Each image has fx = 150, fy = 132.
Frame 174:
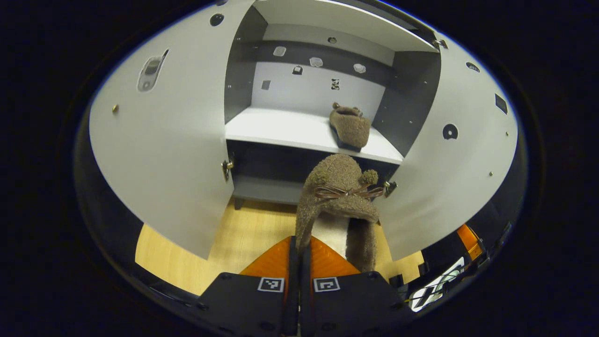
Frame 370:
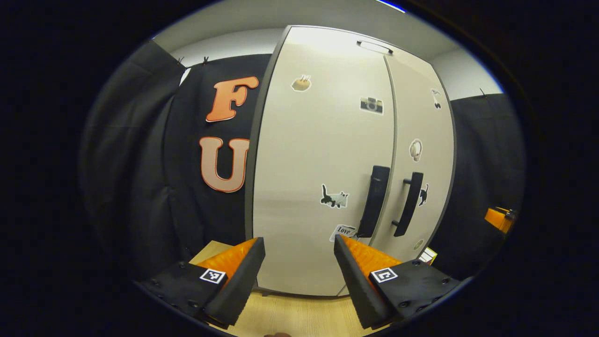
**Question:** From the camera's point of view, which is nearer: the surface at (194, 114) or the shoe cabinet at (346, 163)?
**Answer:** the shoe cabinet at (346, 163)

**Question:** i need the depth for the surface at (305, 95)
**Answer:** 29.4 centimetres

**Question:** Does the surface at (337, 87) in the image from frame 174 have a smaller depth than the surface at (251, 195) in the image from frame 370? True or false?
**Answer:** false

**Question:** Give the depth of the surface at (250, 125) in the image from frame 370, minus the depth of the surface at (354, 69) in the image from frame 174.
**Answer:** 31.2 centimetres

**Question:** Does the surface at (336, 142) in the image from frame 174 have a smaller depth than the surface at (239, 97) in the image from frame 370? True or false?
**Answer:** true

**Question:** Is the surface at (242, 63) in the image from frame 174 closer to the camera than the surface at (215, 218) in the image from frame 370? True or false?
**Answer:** true

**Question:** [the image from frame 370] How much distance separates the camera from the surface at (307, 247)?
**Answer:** 32.9 centimetres

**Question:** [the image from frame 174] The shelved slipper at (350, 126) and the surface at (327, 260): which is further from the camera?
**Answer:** the shelved slipper at (350, 126)

